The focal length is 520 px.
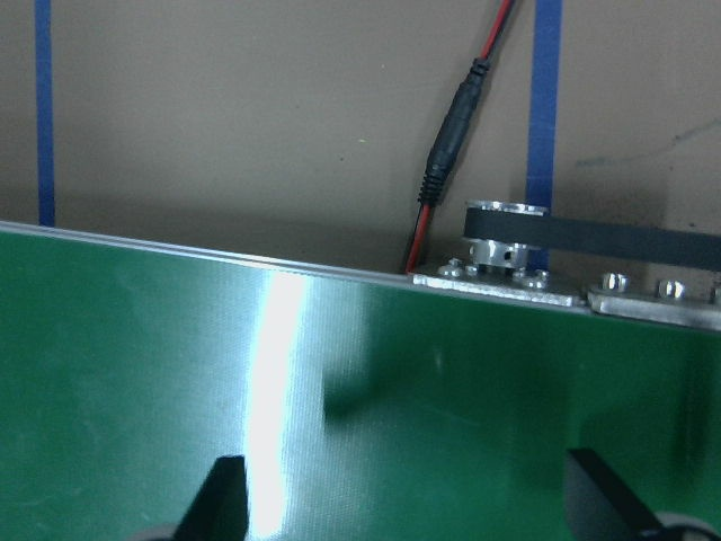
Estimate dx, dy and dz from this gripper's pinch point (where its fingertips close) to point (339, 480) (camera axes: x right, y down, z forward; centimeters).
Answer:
(-2.0, 0.8, 0.6)

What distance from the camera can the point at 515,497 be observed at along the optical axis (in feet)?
0.50

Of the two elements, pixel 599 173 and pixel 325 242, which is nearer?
pixel 599 173

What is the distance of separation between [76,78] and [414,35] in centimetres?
17.2

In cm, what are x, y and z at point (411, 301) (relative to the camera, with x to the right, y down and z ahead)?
(1.3, 1.0, 15.5)

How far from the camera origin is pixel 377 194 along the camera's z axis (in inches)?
8.85

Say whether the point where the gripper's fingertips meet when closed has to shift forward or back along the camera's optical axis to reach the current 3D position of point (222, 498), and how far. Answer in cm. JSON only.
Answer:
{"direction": "back", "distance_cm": 3.8}

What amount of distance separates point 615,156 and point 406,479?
142mm

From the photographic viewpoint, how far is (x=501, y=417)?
0.497 ft

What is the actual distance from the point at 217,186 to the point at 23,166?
0.12m

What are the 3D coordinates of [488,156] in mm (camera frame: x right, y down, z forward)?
(49, -45, 211)

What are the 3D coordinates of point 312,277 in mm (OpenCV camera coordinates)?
(-17, 3, 163)

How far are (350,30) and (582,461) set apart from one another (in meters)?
0.19

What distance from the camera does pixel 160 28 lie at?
24.7cm

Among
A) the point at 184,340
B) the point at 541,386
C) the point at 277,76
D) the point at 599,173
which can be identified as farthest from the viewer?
the point at 277,76

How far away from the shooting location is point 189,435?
0.18 meters

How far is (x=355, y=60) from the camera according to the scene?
0.732ft

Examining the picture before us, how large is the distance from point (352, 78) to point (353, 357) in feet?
0.41

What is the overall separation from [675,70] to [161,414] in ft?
0.73

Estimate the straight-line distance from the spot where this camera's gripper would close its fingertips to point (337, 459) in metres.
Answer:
0.02

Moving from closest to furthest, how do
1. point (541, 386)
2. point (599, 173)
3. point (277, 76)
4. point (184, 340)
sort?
point (541, 386), point (184, 340), point (599, 173), point (277, 76)

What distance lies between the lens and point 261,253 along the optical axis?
242mm

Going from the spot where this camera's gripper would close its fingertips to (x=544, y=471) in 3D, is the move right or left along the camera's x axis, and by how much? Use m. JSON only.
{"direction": "right", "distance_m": 0.040}

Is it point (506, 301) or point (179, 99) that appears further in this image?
point (179, 99)

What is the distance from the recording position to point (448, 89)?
0.21 metres

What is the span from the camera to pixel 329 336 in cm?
16.3

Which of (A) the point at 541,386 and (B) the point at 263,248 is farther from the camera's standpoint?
(B) the point at 263,248
